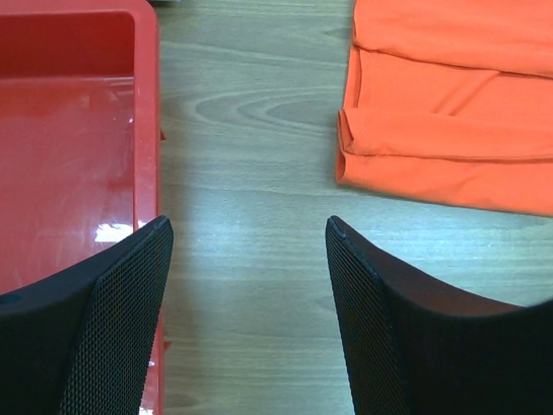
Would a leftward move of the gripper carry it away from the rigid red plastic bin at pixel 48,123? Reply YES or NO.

NO

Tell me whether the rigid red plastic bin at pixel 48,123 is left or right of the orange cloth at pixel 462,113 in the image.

left

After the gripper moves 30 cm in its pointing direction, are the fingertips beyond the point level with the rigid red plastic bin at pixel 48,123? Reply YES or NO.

YES

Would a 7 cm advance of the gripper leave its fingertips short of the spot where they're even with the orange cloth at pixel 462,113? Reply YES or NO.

YES

